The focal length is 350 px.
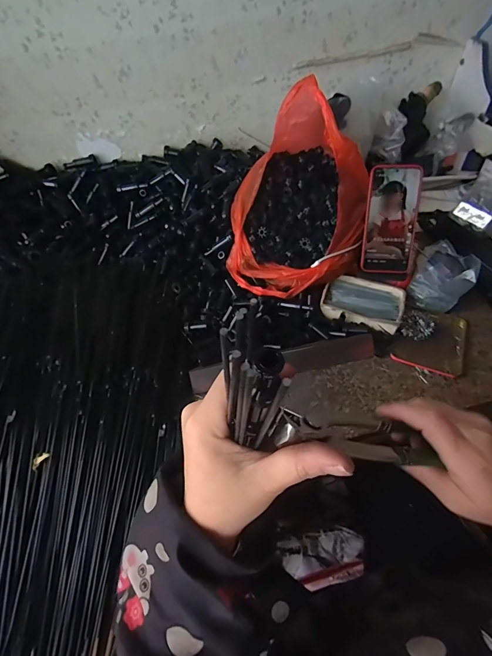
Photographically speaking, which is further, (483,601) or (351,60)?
(351,60)

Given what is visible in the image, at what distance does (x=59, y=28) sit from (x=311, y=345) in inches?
26.61

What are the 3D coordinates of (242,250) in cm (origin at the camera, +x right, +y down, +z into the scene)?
(-0.5, -12.9, 58.0)

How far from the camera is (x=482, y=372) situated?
0.517 metres

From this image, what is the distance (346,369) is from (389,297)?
6.34 inches

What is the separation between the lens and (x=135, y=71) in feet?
2.138

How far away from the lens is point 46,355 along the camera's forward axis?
1.676 ft

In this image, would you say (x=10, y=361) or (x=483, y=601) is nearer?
(x=483, y=601)

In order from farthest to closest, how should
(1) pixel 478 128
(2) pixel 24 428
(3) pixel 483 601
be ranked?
(1) pixel 478 128 > (2) pixel 24 428 > (3) pixel 483 601

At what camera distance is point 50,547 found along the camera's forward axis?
38.9 cm

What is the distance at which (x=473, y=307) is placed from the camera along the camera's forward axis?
590mm

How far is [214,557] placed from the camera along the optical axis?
0.203 meters

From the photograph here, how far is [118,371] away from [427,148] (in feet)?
2.623

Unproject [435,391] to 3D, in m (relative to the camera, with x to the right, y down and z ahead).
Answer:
(0.274, 0.092, 0.501)

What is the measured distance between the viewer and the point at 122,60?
634 mm

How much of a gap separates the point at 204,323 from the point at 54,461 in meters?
0.277

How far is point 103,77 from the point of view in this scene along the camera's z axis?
646 millimetres

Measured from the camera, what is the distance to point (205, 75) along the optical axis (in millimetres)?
681

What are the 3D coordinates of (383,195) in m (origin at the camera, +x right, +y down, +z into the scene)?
(0.215, -0.209, 0.544)

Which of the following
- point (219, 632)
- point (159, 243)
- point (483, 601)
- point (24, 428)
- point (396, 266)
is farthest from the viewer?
point (159, 243)

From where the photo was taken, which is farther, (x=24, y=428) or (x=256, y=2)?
(x=256, y=2)

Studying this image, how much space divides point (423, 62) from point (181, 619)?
3.382 feet

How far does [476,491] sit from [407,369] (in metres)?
0.308
